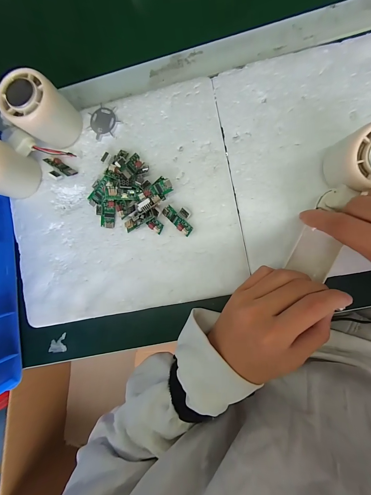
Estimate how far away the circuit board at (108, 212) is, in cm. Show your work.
Edge pixels: (109, 200), (107, 228)
True span ≈ 3.1 cm
Span in the image = √((109 − 107)² + (228 − 200)²) = 28 px
Focal length ≈ 220 px
Distance from the camera = focal length × true span / span in the image = 220 × 3.1 / 28 = 24.4 cm
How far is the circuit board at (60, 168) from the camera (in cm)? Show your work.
Edge pixels: (42, 159), (78, 173)
True span ≈ 4.5 cm
Span in the image = √((78 − 42)² + (173 − 159)²) = 39 px
Distance from the camera = focal length × true span / span in the image = 220 × 4.5 / 39 = 25.4 cm
